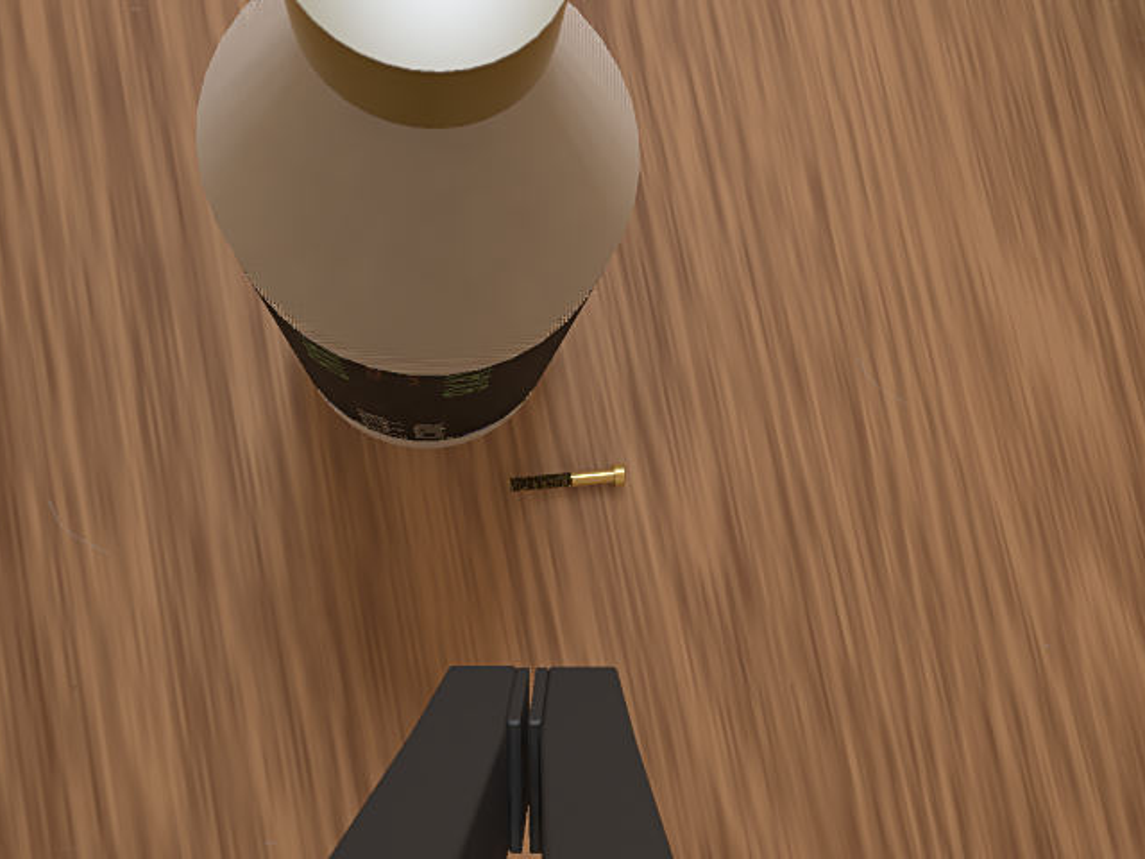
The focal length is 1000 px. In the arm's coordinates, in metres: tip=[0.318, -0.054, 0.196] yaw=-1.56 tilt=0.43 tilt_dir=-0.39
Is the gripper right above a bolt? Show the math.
Bolt: at (569, 478)
Spot straight below the gripper: (486, 657)
Gap right in the image ≈ 0.020 m
Gap up in the image ≈ 0.045 m
Image right, in the arm's axes = (cos(yaw), sin(yaw)) = (cos(-1.56), sin(-1.56)) = (0.011, -1.000)
Image up, in the arm's axes = (-sin(yaw), cos(yaw)) = (1.000, 0.011)
Move = gap right * image right + gap up * image up = 0.020 * (0.011, -1.000) + 0.045 * (1.000, 0.011) = (0.045, -0.020) m
Target = tip + move = (0.318, -0.054) + (0.045, -0.020) = (0.363, -0.074) m
Length of the move = sqrt(0.045^2 + (-0.020)^2) = 0.049 m
Lined up (within 0.02 m)? 0.049 >= 0.02, so no
